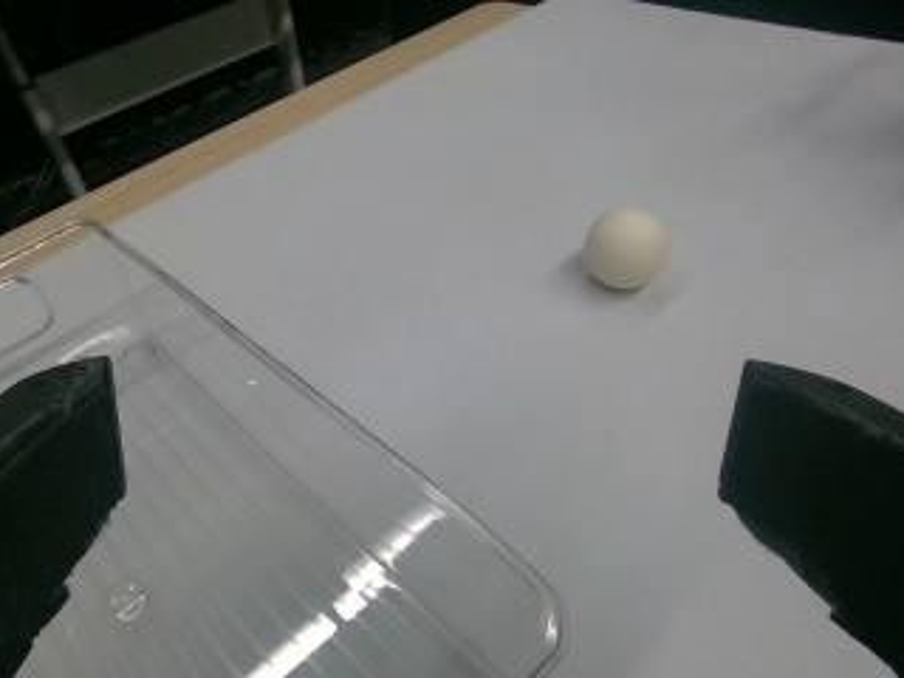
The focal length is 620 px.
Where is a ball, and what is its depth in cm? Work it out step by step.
Location: (622, 252)
Edges: (606, 289), (645, 211)
Size in pixels = √((645 − 606)² + (289 − 211)²) = 87 px
Real size ≈ 4.2 cm
Depth = focal length × real size / size in pixels = 620 × 4.2 / 87 = 29.9 cm
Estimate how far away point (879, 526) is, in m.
0.062
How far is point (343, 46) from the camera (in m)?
2.310
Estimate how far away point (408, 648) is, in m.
0.208
